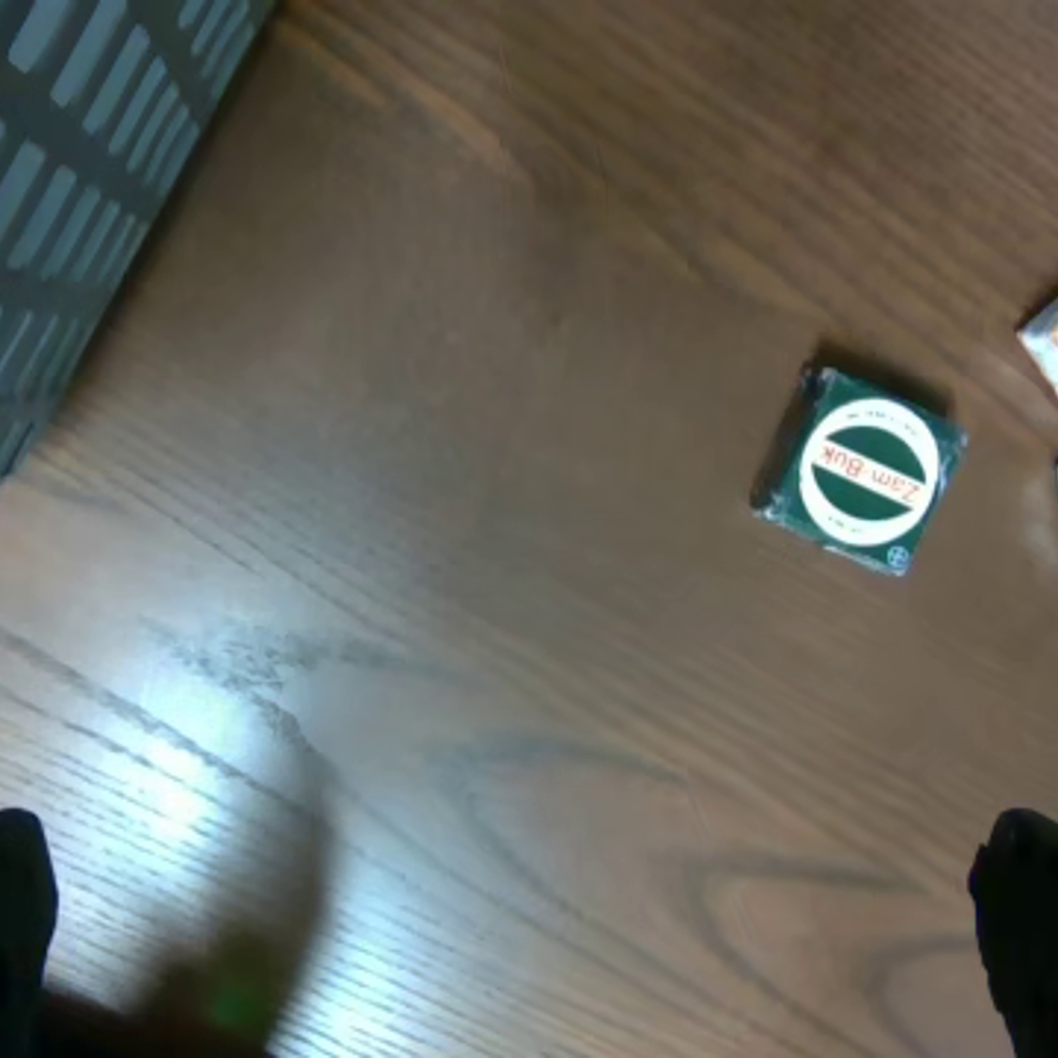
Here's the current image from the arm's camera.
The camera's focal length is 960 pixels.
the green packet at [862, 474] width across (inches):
2.5
